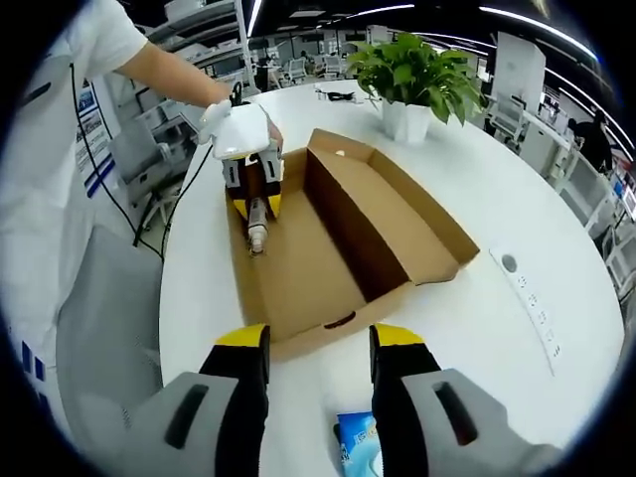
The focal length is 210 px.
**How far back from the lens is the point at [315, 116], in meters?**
0.724

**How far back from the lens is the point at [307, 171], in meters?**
0.379

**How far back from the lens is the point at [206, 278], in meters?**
0.302

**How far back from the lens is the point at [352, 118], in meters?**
0.685

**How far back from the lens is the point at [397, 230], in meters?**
0.279

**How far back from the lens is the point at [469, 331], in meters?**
0.208

